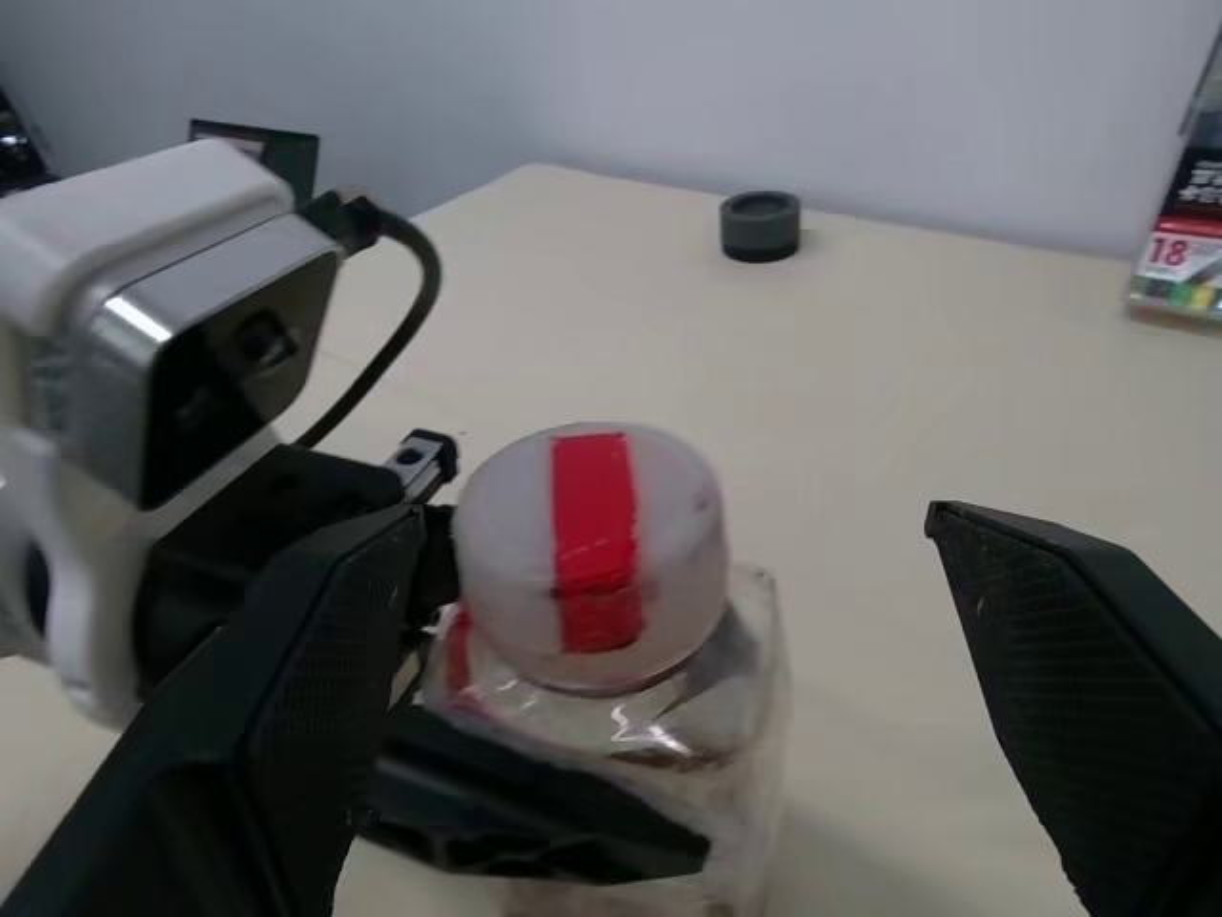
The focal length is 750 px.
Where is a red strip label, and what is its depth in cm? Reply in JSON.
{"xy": [596, 554], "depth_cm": 9.0}
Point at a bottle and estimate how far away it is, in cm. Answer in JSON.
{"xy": [608, 648], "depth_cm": 9.6}
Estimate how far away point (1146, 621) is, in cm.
6.6
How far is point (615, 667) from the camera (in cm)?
10.0
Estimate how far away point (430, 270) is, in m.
0.202
